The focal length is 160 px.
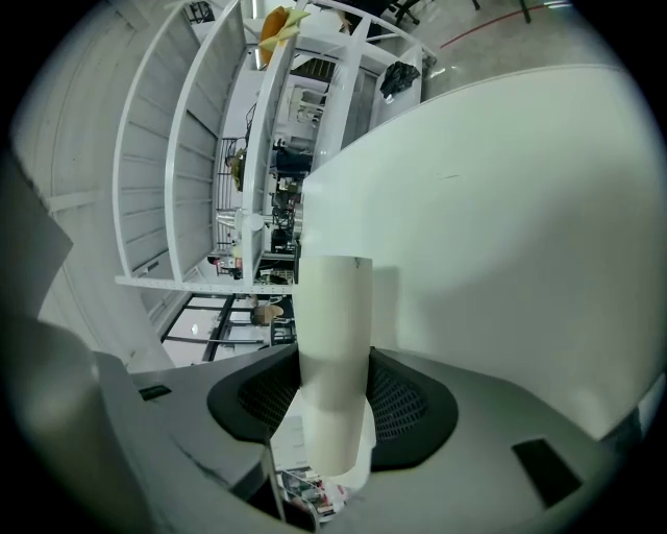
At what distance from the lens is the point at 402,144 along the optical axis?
0.262 feet

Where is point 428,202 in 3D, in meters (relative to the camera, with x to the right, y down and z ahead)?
(0.046, -0.032, 0.067)

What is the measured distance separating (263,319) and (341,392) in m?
1.445

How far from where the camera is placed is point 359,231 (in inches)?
5.59

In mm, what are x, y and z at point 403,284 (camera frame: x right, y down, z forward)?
(39, 9, 85)

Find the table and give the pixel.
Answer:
(499, 239)

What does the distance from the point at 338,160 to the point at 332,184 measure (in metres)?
0.036

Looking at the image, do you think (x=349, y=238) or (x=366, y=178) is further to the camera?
(x=349, y=238)

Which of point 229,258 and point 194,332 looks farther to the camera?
point 194,332

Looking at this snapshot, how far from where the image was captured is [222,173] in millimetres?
3810

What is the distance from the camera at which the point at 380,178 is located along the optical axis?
0.346 ft

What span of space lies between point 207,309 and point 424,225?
6.260 meters

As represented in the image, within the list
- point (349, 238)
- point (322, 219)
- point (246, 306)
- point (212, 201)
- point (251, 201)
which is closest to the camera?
point (349, 238)

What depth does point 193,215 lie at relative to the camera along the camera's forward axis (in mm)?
757

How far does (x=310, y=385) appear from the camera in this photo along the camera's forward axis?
0.083m

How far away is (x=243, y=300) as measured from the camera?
17.038ft

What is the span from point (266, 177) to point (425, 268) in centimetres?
127.1

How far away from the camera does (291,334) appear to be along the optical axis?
3.924 m
